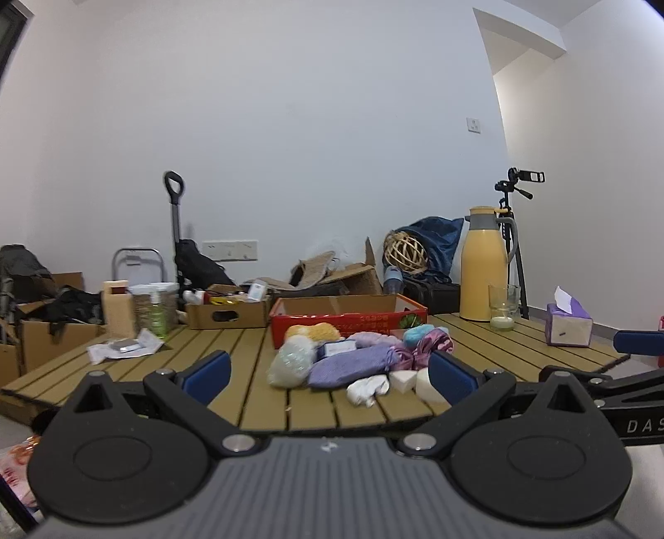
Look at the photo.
Q1. checking depth order, the surface at (274,33) or the surface at (541,164) nearer the camera?
A1. surface at (274,33)

Q2. Find the depth of the surface at (185,142). Use cm. Leave out the unit.
A2. 130

Q3. Depth to the surface at (345,265), please. Use cm. Leave out the unit.
A3. 136

Q4. Is the surface at (273,191) more distant from the camera than 70 centimetres? True or false?
A4. True.

Q5. From this vantage point, how far off is the surface at (567,162), in cm? Leave out the unit.
A5. 190

Q6. Less than 2 centimetres between the lens and the surface at (275,520)? True or false?
A6. False.

